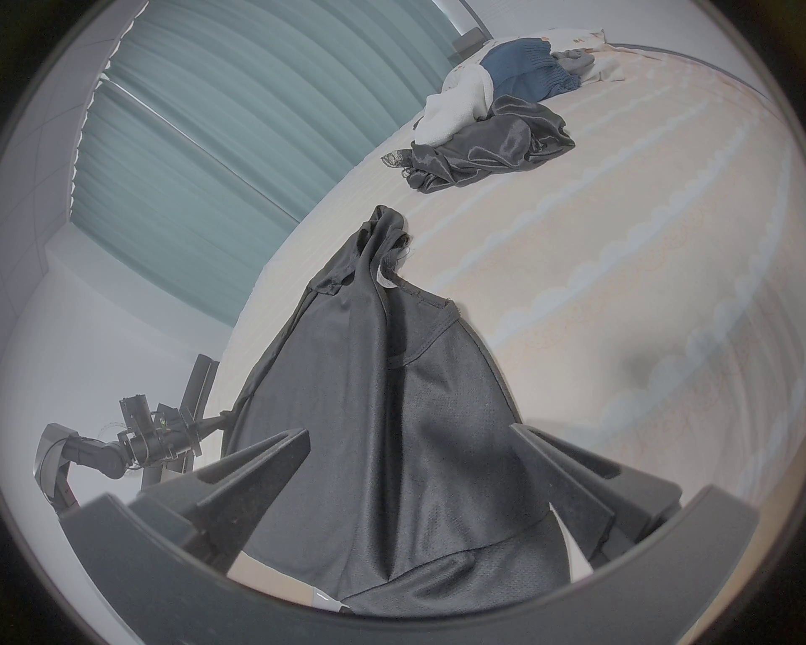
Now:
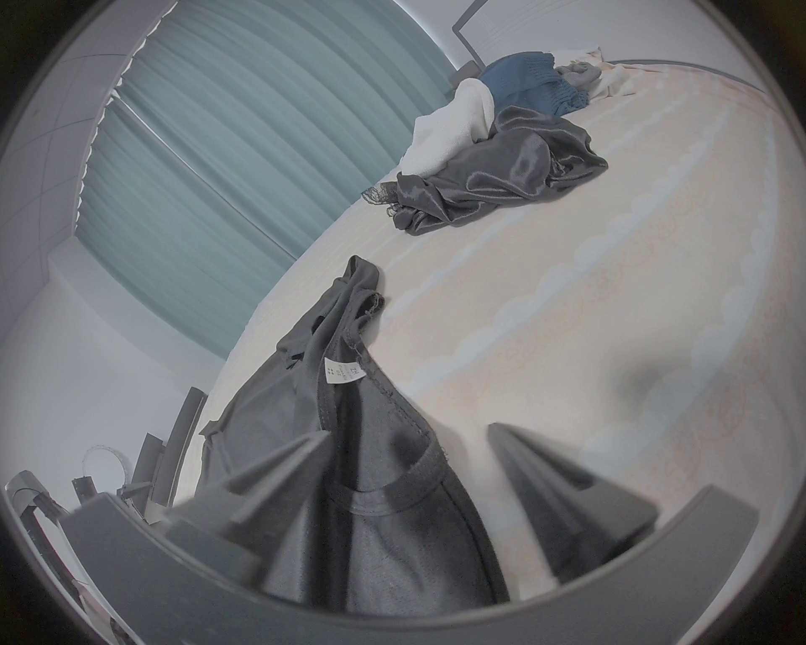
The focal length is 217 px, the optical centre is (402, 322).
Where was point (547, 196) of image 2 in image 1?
[525, 166]
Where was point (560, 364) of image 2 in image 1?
[520, 260]
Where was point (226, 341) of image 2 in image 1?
[233, 307]
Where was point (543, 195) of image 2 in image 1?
[523, 166]
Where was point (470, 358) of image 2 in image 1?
[469, 264]
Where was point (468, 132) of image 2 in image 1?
[471, 111]
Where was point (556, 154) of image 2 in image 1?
[536, 135]
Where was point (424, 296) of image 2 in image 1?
[437, 234]
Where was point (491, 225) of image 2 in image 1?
[485, 186]
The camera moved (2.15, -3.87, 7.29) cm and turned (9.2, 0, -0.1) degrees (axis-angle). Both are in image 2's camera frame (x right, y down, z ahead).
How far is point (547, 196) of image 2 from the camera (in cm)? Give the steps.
Same point in image 1: (525, 166)
Lens distortion: too large to triangulate
Depth by eye: about 13.0 cm
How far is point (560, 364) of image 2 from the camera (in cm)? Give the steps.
Same point in image 1: (520, 260)
Lens distortion: too large to triangulate
Depth by eye: about 7.7 cm
